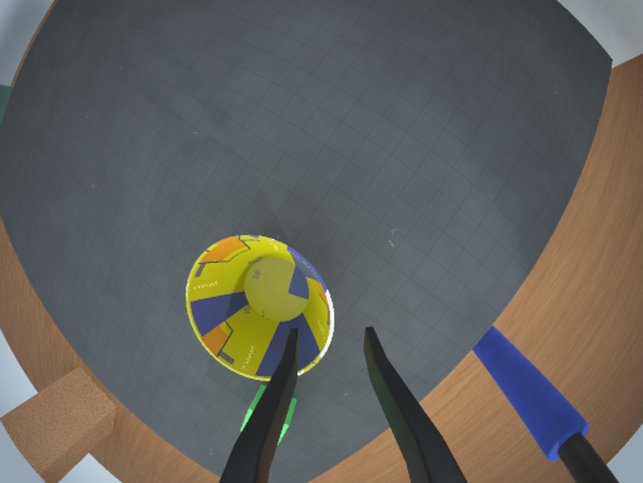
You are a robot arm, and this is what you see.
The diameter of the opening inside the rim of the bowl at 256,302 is 0.110 meters.
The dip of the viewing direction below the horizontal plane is 80 degrees.
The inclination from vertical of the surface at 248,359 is 21 degrees.
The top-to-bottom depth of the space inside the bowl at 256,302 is 0.058 meters.
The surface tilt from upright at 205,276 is 21 degrees.
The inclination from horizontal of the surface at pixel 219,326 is 68 degrees.
